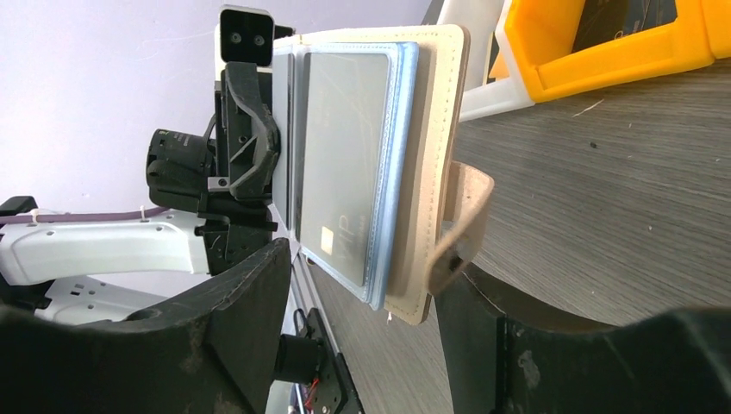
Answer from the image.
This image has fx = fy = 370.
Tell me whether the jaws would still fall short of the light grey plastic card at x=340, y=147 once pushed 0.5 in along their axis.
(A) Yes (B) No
(A)
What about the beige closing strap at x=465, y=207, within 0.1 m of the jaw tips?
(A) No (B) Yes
(B)
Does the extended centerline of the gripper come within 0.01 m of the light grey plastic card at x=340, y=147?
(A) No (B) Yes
(A)
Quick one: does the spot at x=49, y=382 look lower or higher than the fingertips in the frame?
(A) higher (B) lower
(B)
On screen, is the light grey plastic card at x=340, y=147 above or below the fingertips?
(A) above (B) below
(A)
